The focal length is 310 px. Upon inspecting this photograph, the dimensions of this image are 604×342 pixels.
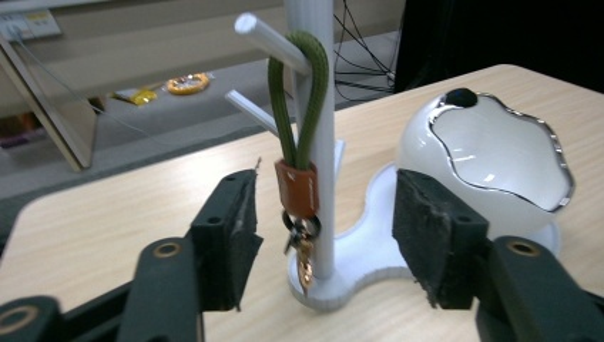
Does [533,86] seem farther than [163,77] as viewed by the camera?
No

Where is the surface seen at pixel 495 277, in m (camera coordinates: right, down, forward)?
(0.039, 0.021, 0.061)

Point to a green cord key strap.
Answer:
(298, 107)

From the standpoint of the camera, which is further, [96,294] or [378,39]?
[378,39]

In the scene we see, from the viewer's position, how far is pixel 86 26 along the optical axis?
3.866 feet

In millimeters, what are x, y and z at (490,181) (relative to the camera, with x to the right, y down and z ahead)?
(184, 11, 296)

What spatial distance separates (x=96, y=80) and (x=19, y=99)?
10.77 inches

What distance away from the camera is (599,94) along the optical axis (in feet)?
1.518

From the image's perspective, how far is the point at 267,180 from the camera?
36.5 cm

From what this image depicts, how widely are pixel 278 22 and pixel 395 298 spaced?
1.524 m

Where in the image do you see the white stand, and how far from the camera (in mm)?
(322, 143), 160 mm

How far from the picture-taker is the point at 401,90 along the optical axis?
148.6cm

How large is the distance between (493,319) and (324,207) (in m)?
0.130

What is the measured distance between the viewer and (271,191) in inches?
13.76

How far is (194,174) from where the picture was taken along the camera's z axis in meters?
0.381

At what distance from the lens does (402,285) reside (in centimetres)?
25.3

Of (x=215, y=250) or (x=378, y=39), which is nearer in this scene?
(x=215, y=250)

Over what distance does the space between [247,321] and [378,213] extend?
150 mm

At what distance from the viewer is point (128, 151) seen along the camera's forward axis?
1.567 metres
